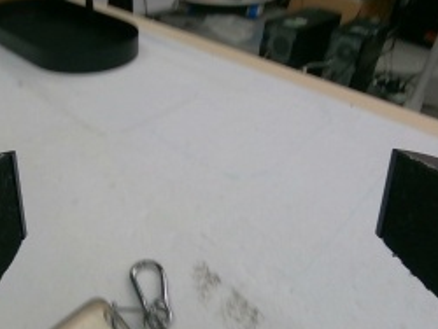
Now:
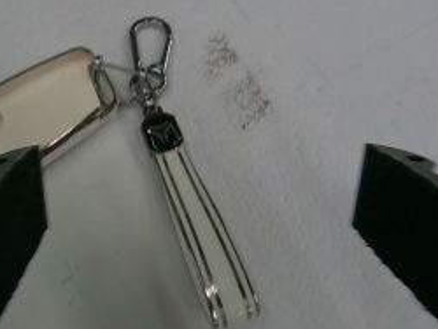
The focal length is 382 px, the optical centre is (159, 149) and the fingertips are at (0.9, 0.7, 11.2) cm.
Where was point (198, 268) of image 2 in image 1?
out of view
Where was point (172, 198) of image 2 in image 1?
out of view
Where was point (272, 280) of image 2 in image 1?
out of view
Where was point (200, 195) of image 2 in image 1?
out of view
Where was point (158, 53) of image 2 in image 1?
[157, 289]
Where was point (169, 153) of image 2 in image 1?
out of view
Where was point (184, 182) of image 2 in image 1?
out of view
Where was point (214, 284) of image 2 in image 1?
out of view
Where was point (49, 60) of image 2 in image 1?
[72, 316]
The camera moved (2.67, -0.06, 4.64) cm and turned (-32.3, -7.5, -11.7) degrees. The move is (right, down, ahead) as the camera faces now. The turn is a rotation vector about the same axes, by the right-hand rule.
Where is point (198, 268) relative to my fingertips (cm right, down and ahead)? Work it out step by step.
In image 1: out of view, so can't triangulate
Depth ~ 14.3 cm
Right of the camera = (x - centre x) * depth / focal length = (198 - 159) * 14.3 / 382 = 1.5 cm
Down from the camera = (y - centre y) * depth / focal length = (268 - 149) * 14.3 / 382 = 4.5 cm
Offset = (right, down, depth) - fingertips = (1.5, 4.5, 14.3) - (0.9, 0.7, 11.2) = (0.6, 3.8, 3.1) cm
Between the fingers? no
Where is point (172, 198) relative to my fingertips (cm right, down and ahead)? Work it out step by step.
In image 1: out of view, so can't triangulate
Depth ~ 15.6 cm
Right of the camera = (x - centre x) * depth / focal length = (172 - 159) * 15.6 / 382 = 0.5 cm
Down from the camera = (y - centre y) * depth / focal length = (198 - 149) * 15.6 / 382 = 2.0 cm
Offset = (right, down, depth) - fingertips = (0.5, 2.0, 15.6) - (0.9, 0.7, 11.2) = (-0.4, 1.3, 4.4) cm
Between the fingers? no
